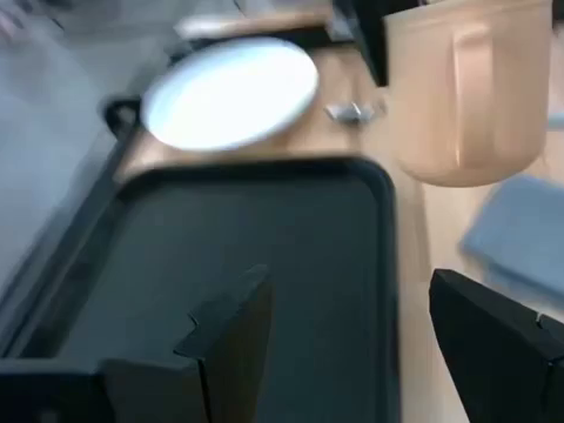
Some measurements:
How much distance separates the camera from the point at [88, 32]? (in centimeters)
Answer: ~301.7cm.
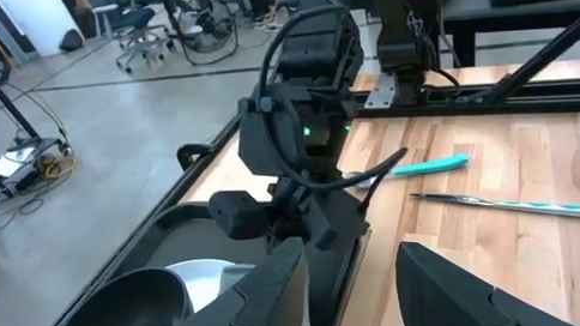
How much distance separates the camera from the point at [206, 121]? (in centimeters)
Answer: ~294.0cm.
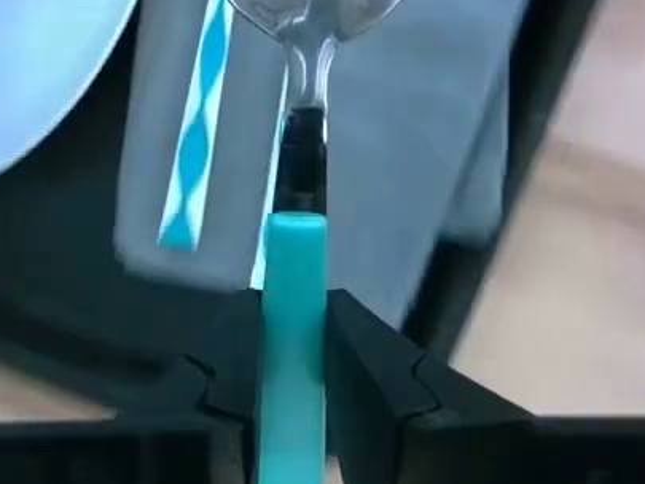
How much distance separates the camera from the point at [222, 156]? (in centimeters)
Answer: ~18.2cm.
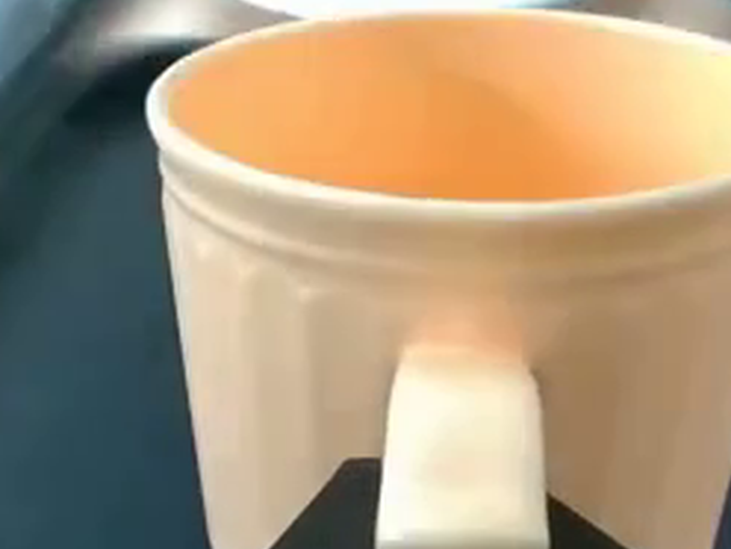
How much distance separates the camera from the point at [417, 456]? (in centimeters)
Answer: ~8.4cm.
